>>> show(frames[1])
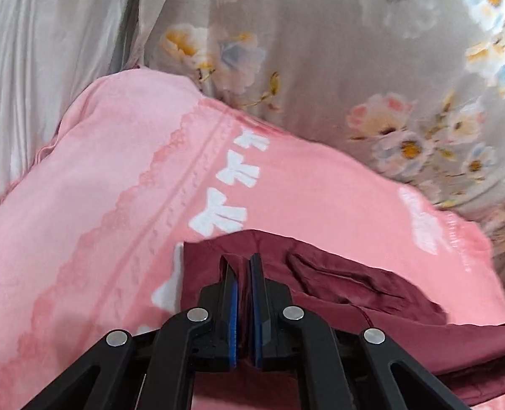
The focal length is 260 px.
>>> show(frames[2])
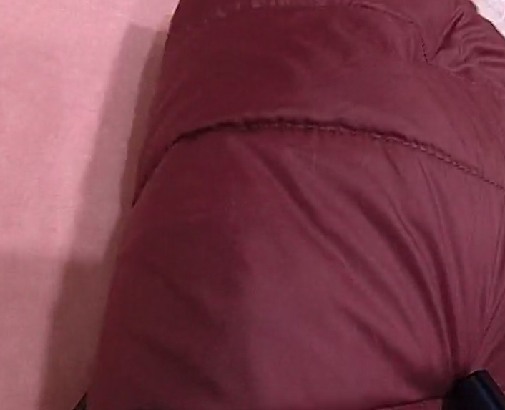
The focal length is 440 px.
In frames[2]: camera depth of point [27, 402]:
10 cm
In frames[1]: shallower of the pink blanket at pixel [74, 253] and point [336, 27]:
the pink blanket at pixel [74, 253]
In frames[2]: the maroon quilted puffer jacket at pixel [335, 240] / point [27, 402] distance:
9 cm
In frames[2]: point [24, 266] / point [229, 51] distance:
8 cm
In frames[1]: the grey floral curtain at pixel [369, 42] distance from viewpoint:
47 cm
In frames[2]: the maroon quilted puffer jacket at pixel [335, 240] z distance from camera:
9 cm
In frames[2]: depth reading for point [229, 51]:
12 cm
